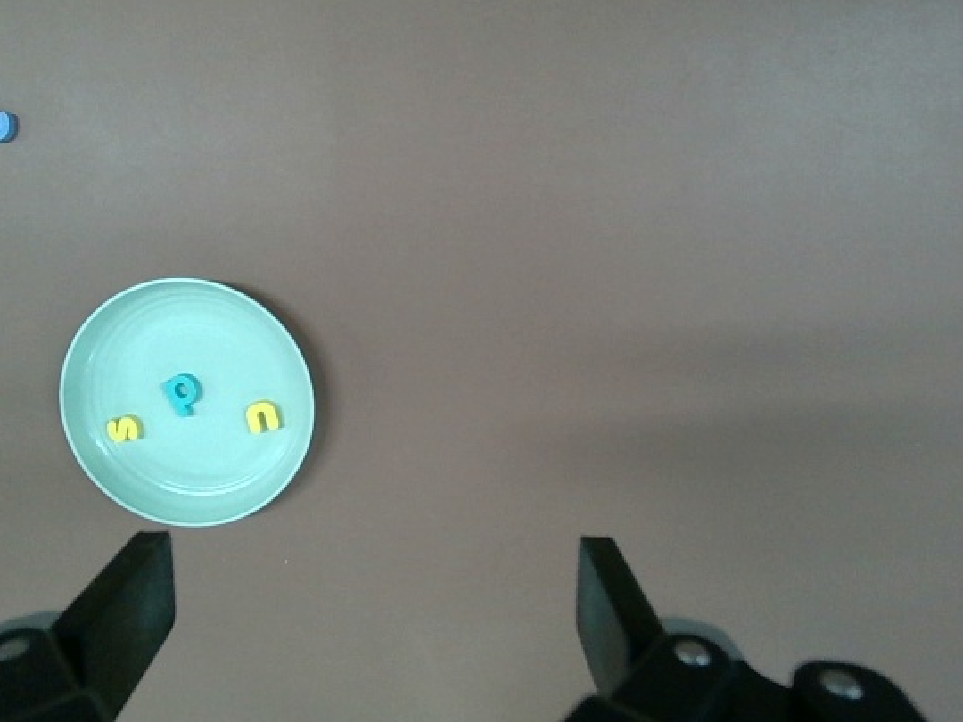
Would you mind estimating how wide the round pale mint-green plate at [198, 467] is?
Around 7.7 in across.
